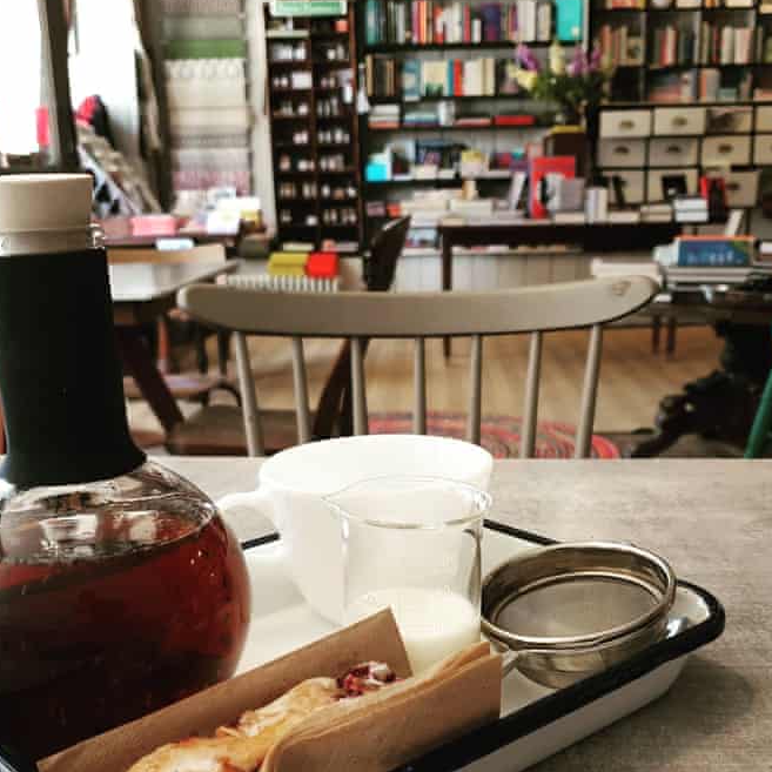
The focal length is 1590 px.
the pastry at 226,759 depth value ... 52.6 centimetres
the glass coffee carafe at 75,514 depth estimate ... 58.0 centimetres
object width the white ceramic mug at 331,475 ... 10.7 centimetres
